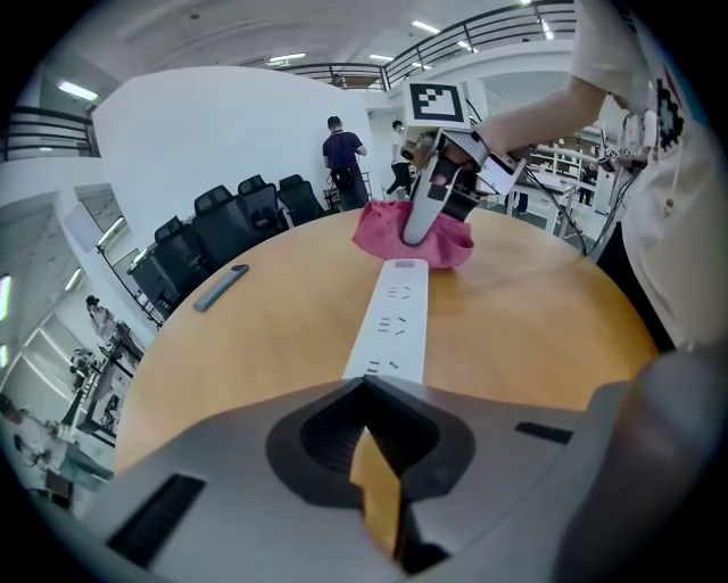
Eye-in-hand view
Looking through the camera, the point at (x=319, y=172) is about 235 centimeters away.
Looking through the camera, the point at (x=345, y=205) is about 214 centimeters away.
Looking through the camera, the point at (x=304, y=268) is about 34 centimeters away.
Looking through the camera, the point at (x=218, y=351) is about 21 centimeters away.
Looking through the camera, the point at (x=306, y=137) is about 200 centimeters away.
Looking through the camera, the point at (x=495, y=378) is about 11 centimeters away.
